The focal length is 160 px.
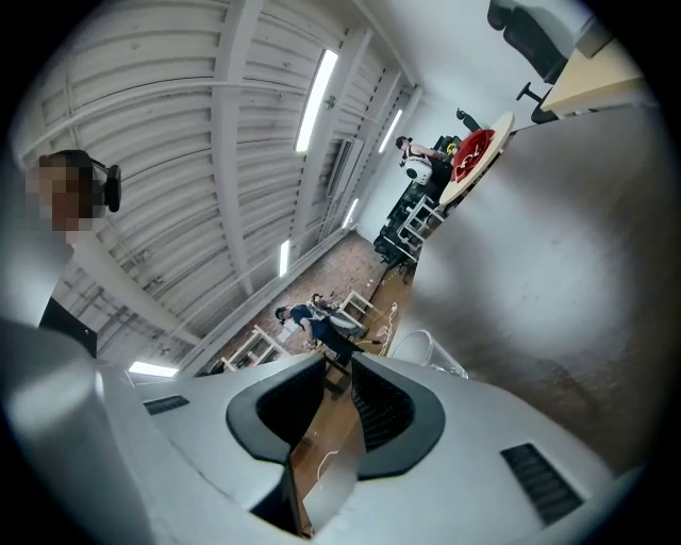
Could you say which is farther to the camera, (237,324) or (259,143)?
(237,324)

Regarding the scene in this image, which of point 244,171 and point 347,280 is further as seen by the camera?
point 347,280

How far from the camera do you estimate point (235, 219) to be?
2102 mm

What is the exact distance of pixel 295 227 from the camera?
4.221 metres

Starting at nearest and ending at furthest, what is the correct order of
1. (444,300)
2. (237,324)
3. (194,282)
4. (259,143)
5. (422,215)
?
(444,300)
(259,143)
(194,282)
(237,324)
(422,215)

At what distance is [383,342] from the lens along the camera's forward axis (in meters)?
2.523

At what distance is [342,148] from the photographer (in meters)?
3.222

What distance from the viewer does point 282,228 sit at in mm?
3919

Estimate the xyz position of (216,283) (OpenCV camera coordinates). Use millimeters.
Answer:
(-2636, 206, 2967)

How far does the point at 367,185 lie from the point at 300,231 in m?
2.678

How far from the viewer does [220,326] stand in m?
3.265

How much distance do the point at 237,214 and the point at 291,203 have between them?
1.689 meters

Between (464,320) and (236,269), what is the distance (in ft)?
12.630

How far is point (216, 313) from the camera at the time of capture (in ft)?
11.018

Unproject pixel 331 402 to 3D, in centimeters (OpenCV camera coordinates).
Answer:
(-13.7, 229.3, 241.1)

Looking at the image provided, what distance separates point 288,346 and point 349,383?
2.237 meters

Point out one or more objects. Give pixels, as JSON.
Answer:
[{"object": "cup", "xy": [428, 349]}]

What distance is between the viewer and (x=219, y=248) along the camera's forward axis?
2508 mm
